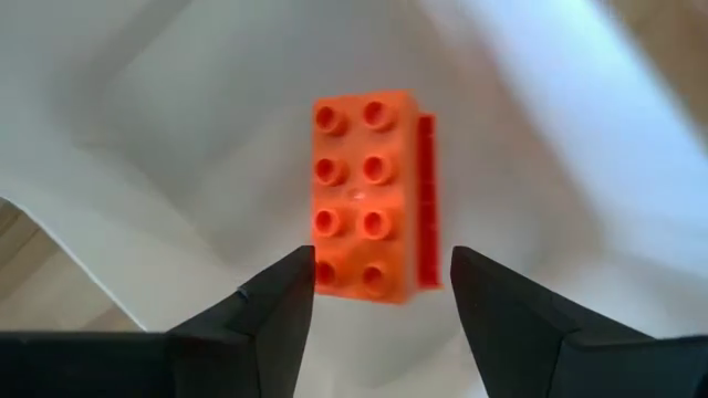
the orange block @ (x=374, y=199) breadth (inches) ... 1.6
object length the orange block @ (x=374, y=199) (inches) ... 2.4
